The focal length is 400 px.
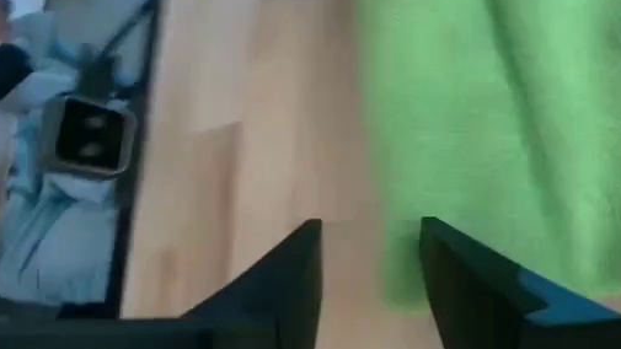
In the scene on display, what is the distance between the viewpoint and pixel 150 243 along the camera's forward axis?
0.25 metres

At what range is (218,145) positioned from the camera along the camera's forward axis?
0.732ft

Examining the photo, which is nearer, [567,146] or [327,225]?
[567,146]

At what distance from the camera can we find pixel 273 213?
0.619ft

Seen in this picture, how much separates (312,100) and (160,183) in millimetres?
122

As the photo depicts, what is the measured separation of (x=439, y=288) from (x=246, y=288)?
0.147ft

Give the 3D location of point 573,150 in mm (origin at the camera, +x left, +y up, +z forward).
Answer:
(-78, 7, 113)

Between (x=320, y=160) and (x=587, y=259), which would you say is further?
(x=320, y=160)

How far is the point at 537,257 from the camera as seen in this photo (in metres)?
0.11

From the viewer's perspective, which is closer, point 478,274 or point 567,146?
point 478,274

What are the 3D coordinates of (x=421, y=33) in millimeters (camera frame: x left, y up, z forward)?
(-42, 54, 149)

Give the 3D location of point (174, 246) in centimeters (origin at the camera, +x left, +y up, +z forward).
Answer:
(7.7, -4.1, 23.2)

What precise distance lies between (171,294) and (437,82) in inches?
7.02

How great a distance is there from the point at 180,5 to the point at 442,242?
10.27 inches

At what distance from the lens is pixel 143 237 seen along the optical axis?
25.3 cm

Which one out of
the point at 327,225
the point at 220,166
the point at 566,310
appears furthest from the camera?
the point at 220,166

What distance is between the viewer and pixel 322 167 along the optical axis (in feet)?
0.57

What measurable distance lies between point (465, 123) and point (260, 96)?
0.11 meters

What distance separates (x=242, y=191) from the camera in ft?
0.67

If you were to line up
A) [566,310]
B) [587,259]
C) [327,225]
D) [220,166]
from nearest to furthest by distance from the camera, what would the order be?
[566,310]
[587,259]
[327,225]
[220,166]

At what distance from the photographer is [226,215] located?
209 mm

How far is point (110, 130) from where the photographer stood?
0.26 meters

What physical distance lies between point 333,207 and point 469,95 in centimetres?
6.9
